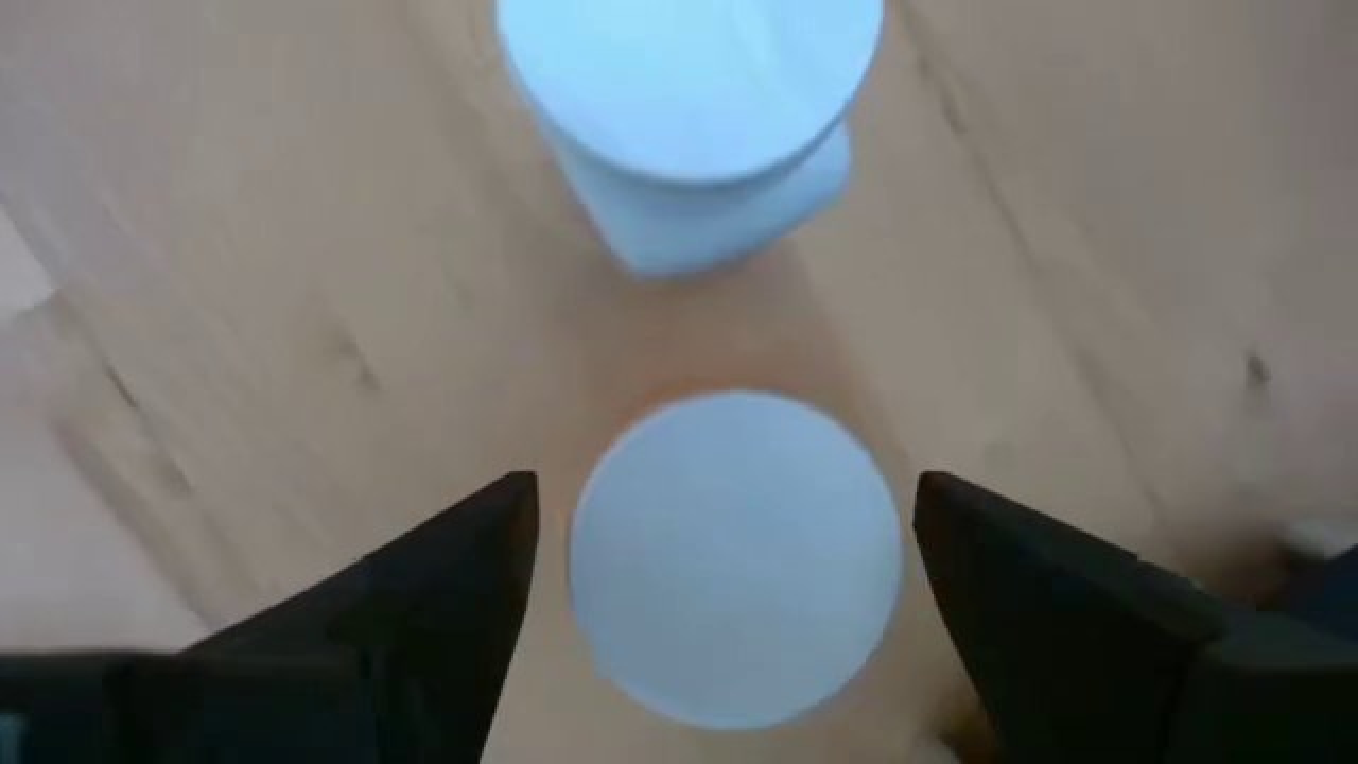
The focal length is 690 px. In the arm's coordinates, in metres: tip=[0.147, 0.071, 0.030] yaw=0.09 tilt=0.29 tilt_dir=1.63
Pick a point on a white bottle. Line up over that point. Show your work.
White bottle: pixel (686, 92)
Where the gripper would land: (722, 445)
Error right in the image ≈ -0.010 m
Error up in the image ≈ 0.048 m
Image right, in the arm's axes = (cos(yaw), sin(yaw)) = (cos(0.09), sin(0.09)) = (0.996, 0.090)
Image up, in the arm's axes = (-sin(yaw), cos(yaw)) = (-0.090, 0.996)
Move = error right * image right + error up * image up = -0.010 * (0.996, 0.090) + 0.048 * (-0.090, 0.996) = (-0.014, 0.047) m
Target = tip + move = (0.147, 0.071) + (-0.014, 0.047) = (0.133, 0.118) m
Length of the move = sqrt((-0.014)^2 + 0.047^2) = 0.049 m
Lined up before the move (within 0.02 m)? 0.049 >= 0.02, so no
